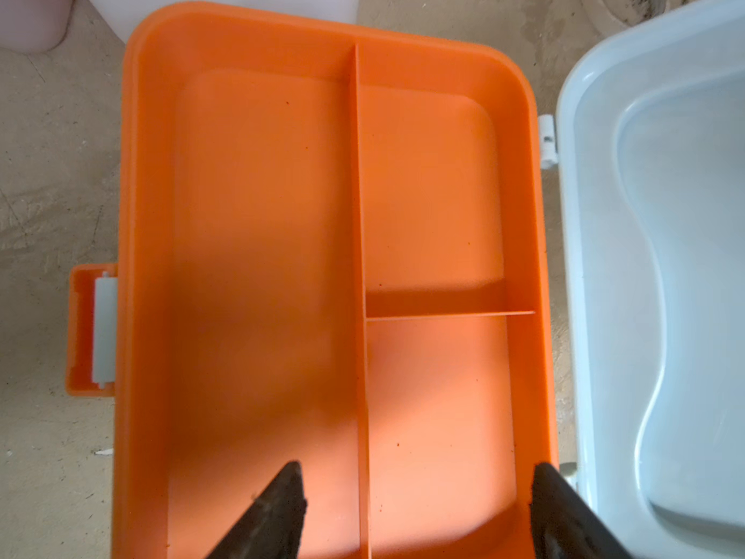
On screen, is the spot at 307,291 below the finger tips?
no
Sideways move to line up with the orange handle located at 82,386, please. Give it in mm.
left: 119
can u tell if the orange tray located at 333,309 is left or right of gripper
left
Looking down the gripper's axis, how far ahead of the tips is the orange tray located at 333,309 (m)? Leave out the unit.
0.064
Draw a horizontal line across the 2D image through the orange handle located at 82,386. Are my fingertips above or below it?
below
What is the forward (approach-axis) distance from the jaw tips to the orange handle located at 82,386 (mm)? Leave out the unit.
35
